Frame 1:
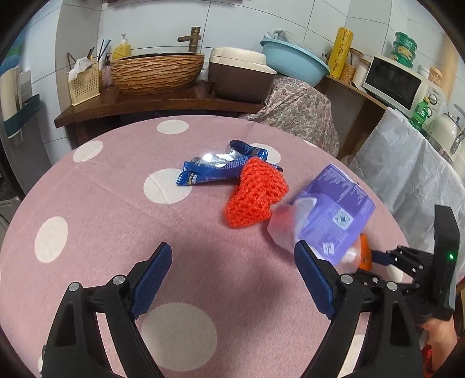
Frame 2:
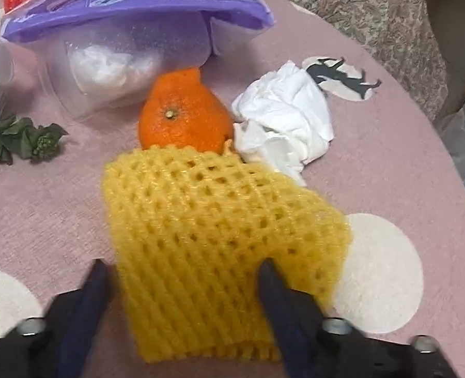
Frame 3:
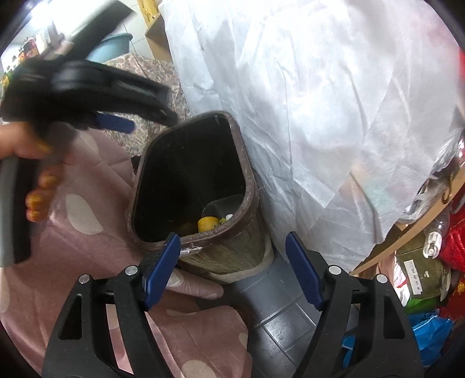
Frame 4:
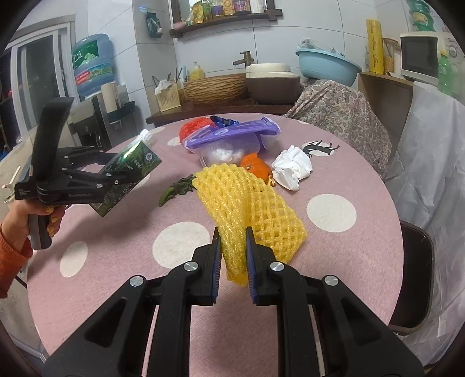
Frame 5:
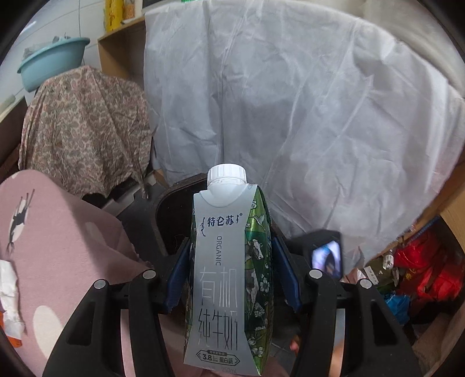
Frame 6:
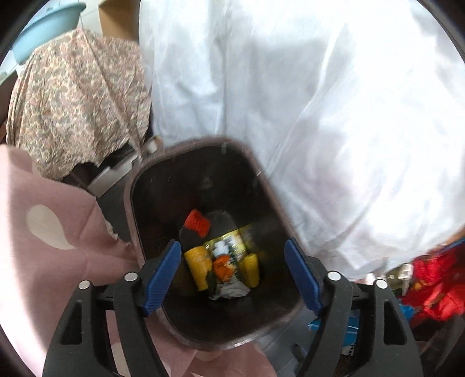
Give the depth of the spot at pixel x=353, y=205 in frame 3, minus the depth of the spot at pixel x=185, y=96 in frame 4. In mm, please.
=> -881
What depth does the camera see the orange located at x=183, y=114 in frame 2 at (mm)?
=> 149
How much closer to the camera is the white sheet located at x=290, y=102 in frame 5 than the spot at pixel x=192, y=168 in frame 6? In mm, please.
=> 91
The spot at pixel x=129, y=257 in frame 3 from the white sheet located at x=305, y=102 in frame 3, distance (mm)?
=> 303
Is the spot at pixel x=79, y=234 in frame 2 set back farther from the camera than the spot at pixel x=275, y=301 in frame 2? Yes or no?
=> yes
